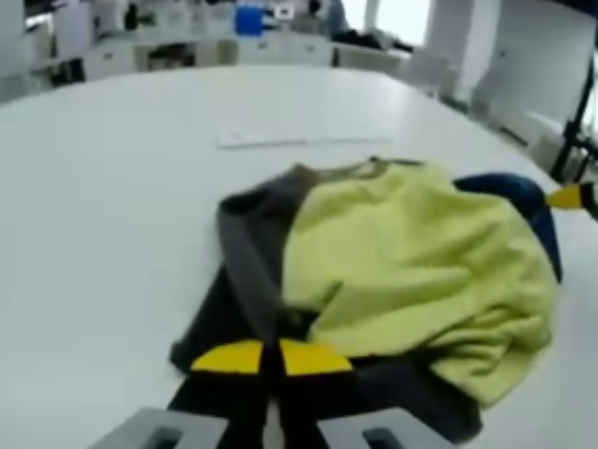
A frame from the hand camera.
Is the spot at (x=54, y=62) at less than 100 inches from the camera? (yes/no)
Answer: yes
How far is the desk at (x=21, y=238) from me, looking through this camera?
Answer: 7.8 inches
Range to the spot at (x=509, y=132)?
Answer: 135.9 inches
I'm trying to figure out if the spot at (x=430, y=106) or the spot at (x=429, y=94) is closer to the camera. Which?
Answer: the spot at (x=430, y=106)
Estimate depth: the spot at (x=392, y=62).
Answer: 92.2 inches
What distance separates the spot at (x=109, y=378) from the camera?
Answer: 5.4 inches
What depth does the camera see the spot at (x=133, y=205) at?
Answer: 10.4 inches
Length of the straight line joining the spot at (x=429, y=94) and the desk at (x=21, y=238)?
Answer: 110.0 inches
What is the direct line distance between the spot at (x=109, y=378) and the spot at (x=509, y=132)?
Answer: 193.0 inches
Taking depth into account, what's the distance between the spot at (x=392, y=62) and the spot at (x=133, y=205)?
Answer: 108.5 inches
